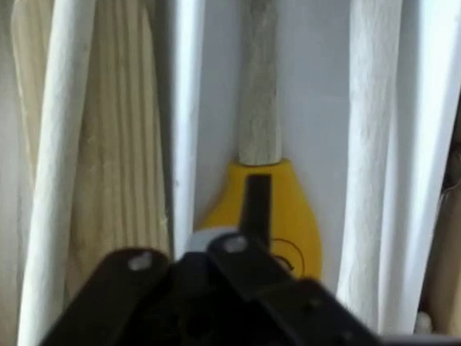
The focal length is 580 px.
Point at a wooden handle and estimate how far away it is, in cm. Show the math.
Pixel: (370, 180)
Opposite edges: (349, 89), (393, 91)
Size in the image = √((393 - 349)² + (91 - 89)²) = 44 px
True size ≈ 1.6 cm
Depth = focal length × true size / size in the image = 580 × 1.6 / 44 = 21.1 cm
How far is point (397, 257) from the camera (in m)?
0.235
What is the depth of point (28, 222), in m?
0.185
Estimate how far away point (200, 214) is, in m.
0.233
